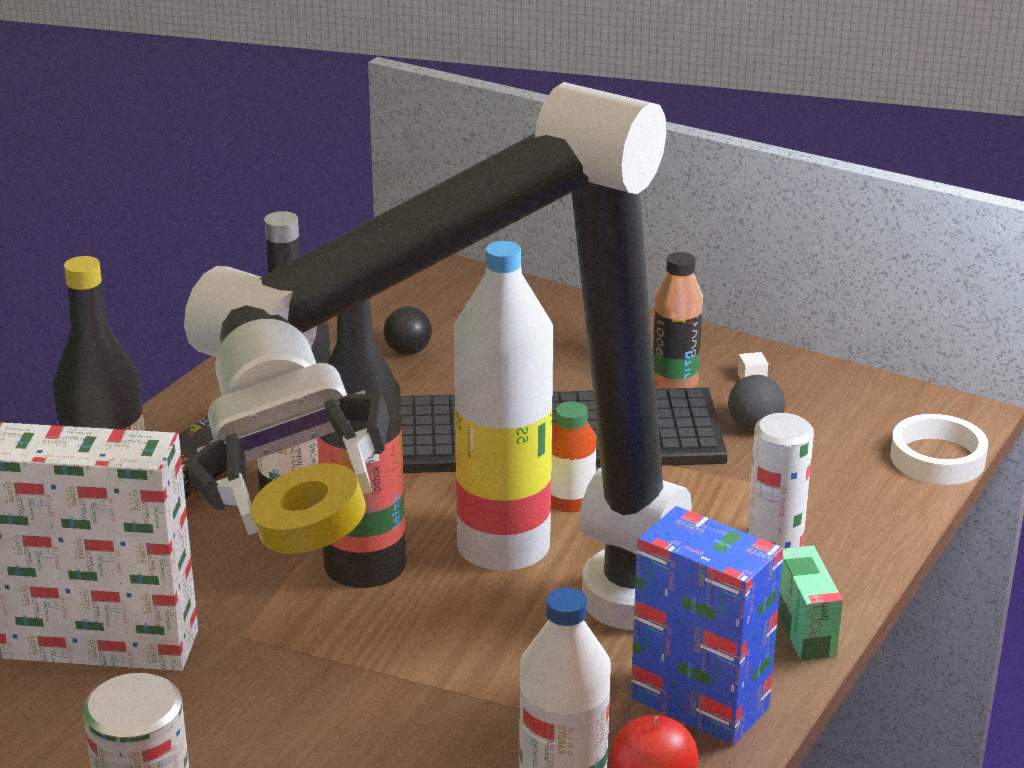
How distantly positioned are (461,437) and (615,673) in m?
0.254

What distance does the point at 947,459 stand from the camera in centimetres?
195.6

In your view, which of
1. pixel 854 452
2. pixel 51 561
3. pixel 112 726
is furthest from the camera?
pixel 854 452

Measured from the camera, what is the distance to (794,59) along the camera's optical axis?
4520 mm

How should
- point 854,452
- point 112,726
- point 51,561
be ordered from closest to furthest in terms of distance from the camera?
point 112,726
point 51,561
point 854,452

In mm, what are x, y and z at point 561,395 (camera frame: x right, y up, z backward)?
(52, -12, -2073)

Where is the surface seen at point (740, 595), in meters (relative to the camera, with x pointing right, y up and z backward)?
(0.179, -0.166, -1.552)

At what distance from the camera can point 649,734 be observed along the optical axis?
1.546 meters

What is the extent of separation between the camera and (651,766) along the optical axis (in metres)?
1.534

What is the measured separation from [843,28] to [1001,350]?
2.517 meters

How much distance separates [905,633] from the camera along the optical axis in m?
2.299

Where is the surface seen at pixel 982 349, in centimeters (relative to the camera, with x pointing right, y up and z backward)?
(49.3, 3.6, -208.0)

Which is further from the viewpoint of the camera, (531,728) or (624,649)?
(624,649)

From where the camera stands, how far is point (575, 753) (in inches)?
59.15

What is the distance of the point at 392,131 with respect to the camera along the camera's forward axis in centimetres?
234.9

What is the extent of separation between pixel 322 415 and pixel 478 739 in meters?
0.401

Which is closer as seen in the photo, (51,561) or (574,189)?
(574,189)

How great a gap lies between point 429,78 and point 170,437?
0.777 meters

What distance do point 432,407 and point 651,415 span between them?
456 millimetres

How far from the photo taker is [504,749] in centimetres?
162.5

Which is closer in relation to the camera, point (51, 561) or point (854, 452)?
point (51, 561)

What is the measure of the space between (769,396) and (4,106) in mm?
2925

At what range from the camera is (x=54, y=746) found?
1.627m
